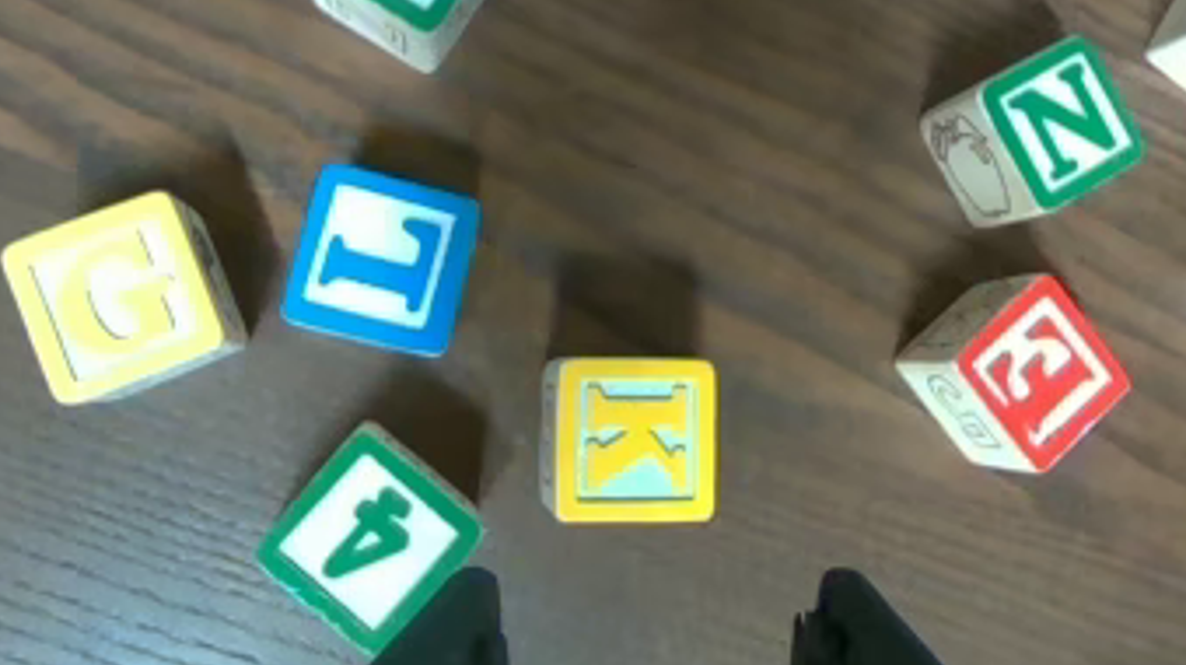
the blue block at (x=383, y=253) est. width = 3.0cm.
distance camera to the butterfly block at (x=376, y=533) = 20.2cm.
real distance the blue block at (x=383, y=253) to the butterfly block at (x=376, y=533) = 5.0cm.
